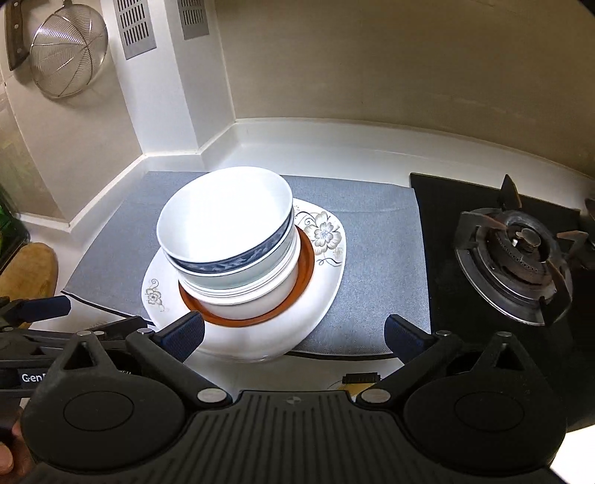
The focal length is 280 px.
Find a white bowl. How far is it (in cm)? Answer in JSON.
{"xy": [228, 210], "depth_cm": 25.3}
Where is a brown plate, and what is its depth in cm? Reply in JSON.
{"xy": [306, 252], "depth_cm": 28.7}
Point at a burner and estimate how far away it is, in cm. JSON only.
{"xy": [509, 254], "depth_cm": 25.3}
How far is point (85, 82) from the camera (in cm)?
29.4
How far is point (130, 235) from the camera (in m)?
0.38
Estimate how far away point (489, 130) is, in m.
0.41
